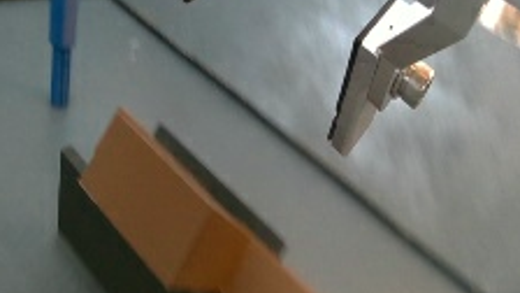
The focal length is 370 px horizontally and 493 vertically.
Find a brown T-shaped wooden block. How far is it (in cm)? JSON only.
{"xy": [177, 229], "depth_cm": 15.0}
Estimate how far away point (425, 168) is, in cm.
35.8
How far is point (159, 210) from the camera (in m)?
0.154
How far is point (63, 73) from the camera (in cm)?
30.9
